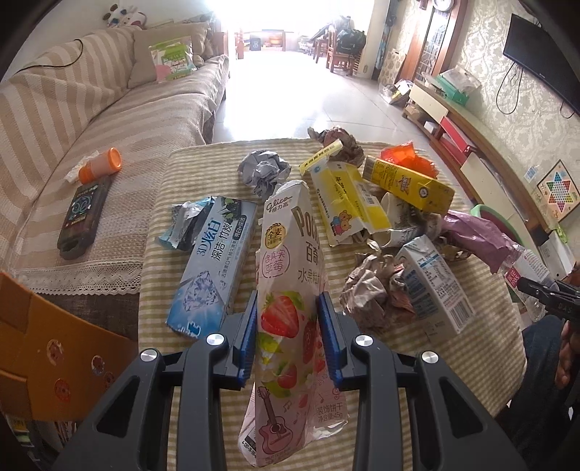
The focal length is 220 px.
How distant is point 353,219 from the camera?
23.9 cm

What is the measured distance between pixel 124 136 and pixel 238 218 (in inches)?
23.05

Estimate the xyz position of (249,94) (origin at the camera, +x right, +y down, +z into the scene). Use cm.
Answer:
(-34.2, -124.3, 152.0)

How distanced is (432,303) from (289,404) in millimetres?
174

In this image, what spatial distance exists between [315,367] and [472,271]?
0.993 feet

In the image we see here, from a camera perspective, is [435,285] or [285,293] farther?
[435,285]

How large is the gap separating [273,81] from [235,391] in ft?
7.69

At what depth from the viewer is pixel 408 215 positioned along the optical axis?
0.26 m

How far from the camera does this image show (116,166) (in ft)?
1.20

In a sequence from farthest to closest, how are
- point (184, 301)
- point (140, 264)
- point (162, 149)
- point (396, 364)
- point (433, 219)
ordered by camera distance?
point (162, 149) → point (140, 264) → point (433, 219) → point (184, 301) → point (396, 364)

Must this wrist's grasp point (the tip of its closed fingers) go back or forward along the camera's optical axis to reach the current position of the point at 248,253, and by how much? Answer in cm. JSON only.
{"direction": "forward", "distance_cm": 10.9}

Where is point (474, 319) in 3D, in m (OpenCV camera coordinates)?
(0.252, 0.103, 0.215)

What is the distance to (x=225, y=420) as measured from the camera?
5.79 inches

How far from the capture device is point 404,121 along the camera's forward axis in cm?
154.0

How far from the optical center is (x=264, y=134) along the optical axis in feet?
3.80

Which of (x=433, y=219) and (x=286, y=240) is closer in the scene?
(x=286, y=240)

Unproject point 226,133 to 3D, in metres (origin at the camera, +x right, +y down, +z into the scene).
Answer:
(-0.369, -0.638, 1.141)

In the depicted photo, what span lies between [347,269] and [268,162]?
0.16 metres

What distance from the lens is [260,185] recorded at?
25.8 cm

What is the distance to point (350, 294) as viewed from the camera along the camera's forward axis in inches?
6.94

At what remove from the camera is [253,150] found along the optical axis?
0.34 meters

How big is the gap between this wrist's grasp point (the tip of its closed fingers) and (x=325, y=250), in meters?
0.13

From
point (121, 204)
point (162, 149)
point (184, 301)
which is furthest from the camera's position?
point (162, 149)

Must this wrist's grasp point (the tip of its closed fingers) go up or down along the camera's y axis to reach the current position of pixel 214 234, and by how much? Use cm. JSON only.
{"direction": "up", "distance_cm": 4.4}

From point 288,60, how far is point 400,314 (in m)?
3.52

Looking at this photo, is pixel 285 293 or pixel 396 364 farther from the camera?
pixel 285 293

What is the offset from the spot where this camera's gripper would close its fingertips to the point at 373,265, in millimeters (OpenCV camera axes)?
(67, -17, 42)
